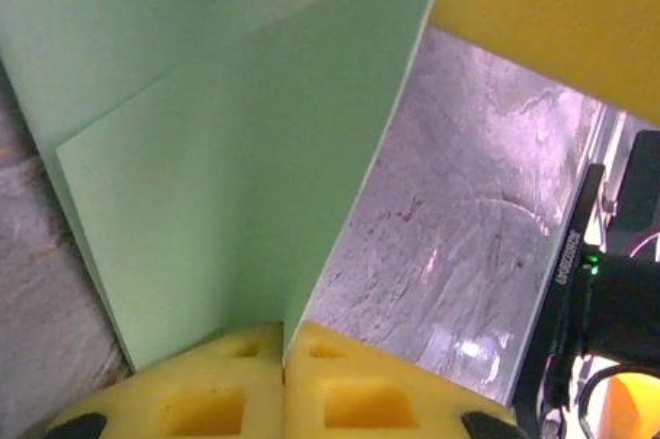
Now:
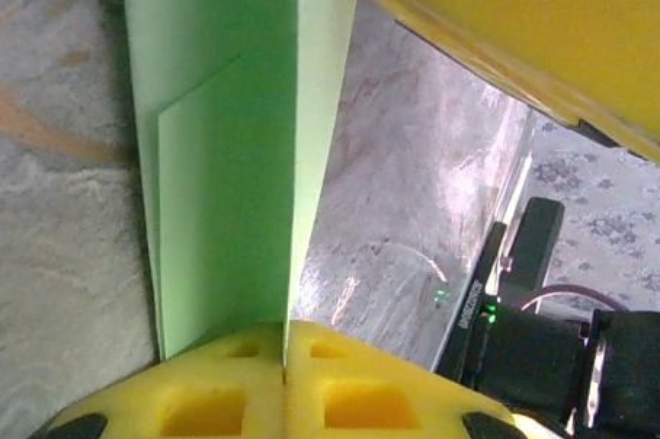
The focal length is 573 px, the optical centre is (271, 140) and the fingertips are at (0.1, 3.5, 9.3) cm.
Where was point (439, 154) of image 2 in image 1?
[483, 101]
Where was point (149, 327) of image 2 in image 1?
[66, 335]
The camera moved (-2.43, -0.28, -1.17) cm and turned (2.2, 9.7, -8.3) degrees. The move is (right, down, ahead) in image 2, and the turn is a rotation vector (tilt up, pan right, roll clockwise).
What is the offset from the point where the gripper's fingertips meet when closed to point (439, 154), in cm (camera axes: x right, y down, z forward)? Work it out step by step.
Same point in image 1: (483, 101)
Lens distortion: small
Without the rotation = (483, 101) rotated by (-2.2, -9.7, 8.3) degrees = (380, 147)
Disparity in x = 380 − 439 = -59 px
Pixels from centre = 380 − 271 = 109 px
Depth = (focal length × move right − pixels from centre × move ahead) ÷ disparity = (573 × (-2.43) − 109 × (-1.17)) ÷ (-59) = (-1392.39 − (-127.53)) ÷ (-59) = -1264.86 ÷ (-59) = 21.4 cm
Right of the camera = (x − centre x) × depth ÷ focal length = (439 − 271) × 21.4 ÷ 573 = 6.3 cm
Down from the camera = (y − centre y) × depth ÷ focal length = (154 − 140) × 21.4 ÷ 573 = 0.5 cm
From the fingertips = (right, down, depth) − fingertips = (6.3, 0.5, 21.4) − (0.1, 3.5, 9.3) = (6.2, -3.0, 12.1) cm
Between the fingers? no
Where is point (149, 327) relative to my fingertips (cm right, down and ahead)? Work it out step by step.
Same point in image 1: (66, 335)
Lens distortion: small
Without the rotation = (66, 335) rotated by (-2.2, -9.7, 8.3) degrees = (-87, 335)
Disparity in x = -87 − 149 = -236 px
Pixels from centre = -87 − 271 = -358 px
Depth = (focal length × move right − pixels from centre × move ahead) ÷ disparity = (573 × (-2.43) − (-358) × (-1.17)) ÷ (-236) = (-1392.39 − 418.86) ÷ (-236) = -1811.25 ÷ (-236) = 7.7 cm
Right of the camera = (x − centre x) × depth ÷ focal length = (149 − 271) × 7.7 ÷ 573 = -1.6 cm
Down from the camera = (y − centre y) × depth ÷ focal length = (327 − 140) × 7.7 ÷ 573 = 2.5 cm
From the fingertips = (right, down, depth) − fingertips = (-1.6, 2.5, 7.7) − (0.1, 3.5, 9.3) = (-1.7, -1.0, -1.6) cm
Between the fingers? maybe
